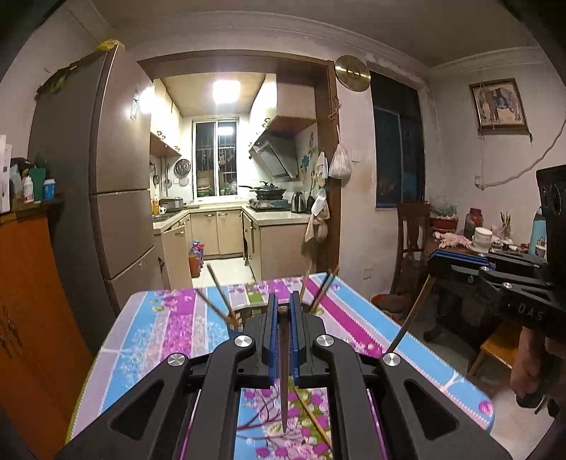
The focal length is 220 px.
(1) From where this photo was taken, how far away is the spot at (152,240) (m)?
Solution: 1.14 m
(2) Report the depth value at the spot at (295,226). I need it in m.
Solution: 1.82 m
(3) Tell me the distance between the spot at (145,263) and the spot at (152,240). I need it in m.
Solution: 0.18 m
